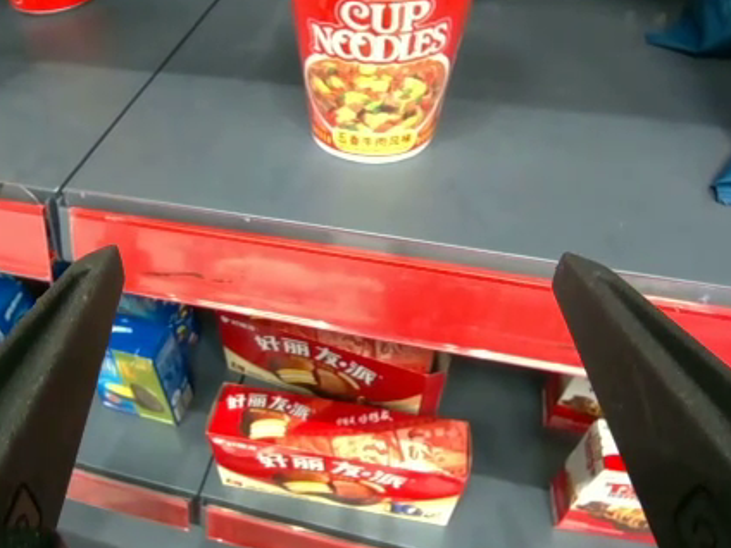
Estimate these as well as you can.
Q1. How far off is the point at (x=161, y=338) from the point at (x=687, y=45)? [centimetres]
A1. 50.4 centimetres

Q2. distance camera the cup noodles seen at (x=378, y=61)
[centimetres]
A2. 26.0 centimetres

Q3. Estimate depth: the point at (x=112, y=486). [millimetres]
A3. 602 millimetres

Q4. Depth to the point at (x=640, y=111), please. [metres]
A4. 0.351 metres

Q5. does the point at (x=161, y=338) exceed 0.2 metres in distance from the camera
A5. yes

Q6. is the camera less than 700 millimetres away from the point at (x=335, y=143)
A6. yes

